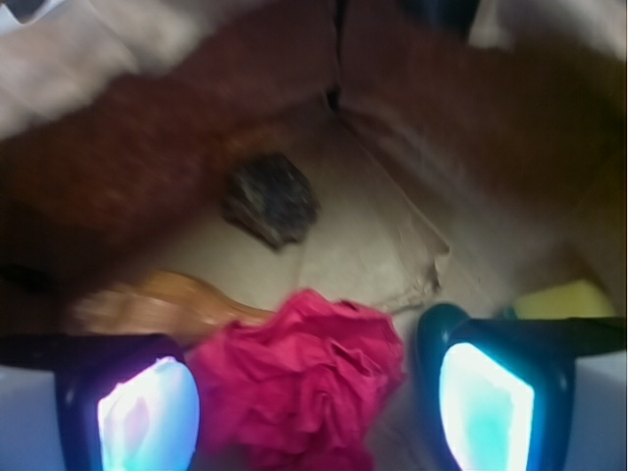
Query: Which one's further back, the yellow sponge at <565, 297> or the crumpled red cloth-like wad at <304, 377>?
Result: yellow sponge
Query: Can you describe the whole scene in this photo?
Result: A gripper with two glowing, bluish-white fingertips looks down into what appears to be a cardboard box. Inside are a crumpled pinkish-red wad, a dark rock-like lump, a tan-orange object, a dark teal rounded object and something yellow. The box's brown sides rise around them, and the picture is a little blurry.
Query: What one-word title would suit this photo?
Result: Clutter
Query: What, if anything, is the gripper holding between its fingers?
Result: The gripper doesn't appear to be holding anything, though a crumpled pinkish-red wad lies between its fingers.
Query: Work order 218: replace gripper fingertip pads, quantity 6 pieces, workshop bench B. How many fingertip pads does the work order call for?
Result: The work order calls for 6 pieces.
